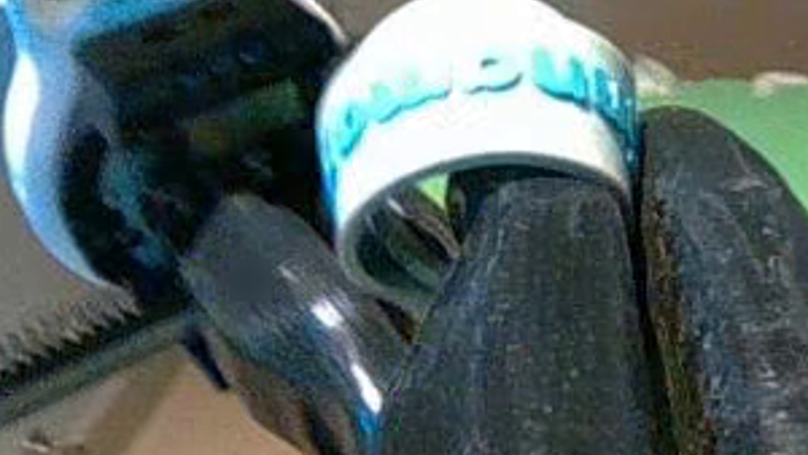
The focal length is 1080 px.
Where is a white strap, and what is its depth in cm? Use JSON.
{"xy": [478, 100], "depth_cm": 8.7}
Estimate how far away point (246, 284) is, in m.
0.129
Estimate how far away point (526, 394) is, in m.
0.061
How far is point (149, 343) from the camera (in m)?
0.167
